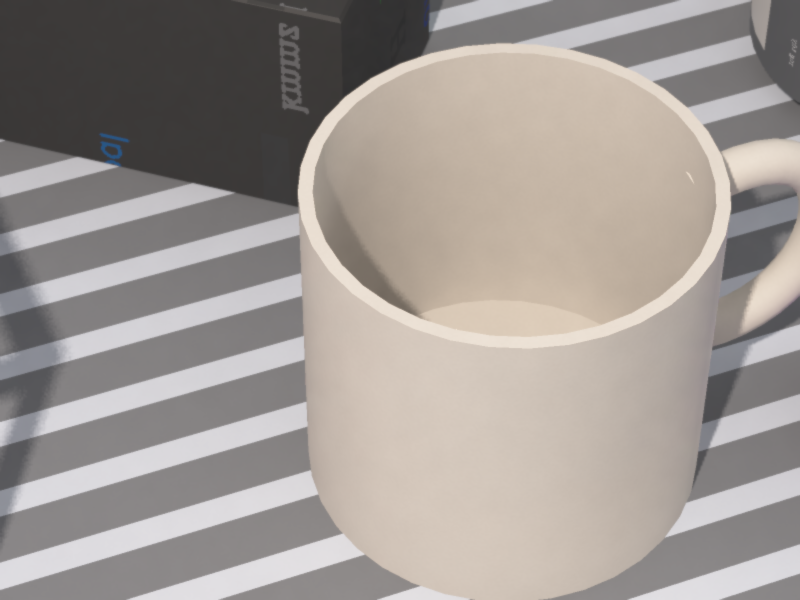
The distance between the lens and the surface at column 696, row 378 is 535 mm.
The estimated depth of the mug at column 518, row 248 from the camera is 597 mm.
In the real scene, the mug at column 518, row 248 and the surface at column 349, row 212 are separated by 53 mm, point to point.
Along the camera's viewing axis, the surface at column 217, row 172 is 636 mm out.
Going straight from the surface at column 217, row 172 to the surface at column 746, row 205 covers 133 mm.
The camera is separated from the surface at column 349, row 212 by 562 mm.
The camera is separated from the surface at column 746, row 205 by 638 mm.
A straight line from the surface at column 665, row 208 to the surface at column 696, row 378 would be 45 mm long.
